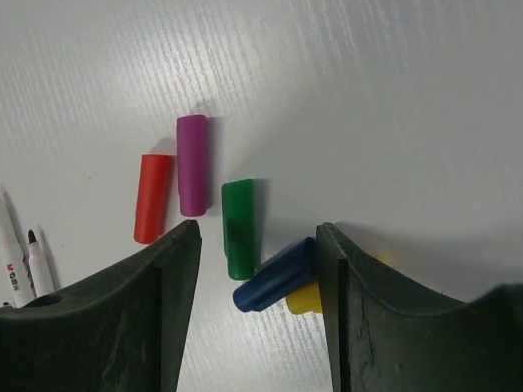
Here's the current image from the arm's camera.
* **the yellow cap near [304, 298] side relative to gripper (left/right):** right
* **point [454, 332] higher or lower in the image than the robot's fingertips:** lower
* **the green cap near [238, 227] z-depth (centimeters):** 15.6
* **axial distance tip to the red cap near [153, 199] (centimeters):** 2.0
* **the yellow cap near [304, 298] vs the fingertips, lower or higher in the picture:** lower
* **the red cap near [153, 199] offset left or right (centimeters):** left 4.9
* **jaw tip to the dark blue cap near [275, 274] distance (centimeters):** 1.9
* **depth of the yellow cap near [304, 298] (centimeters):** 15.0
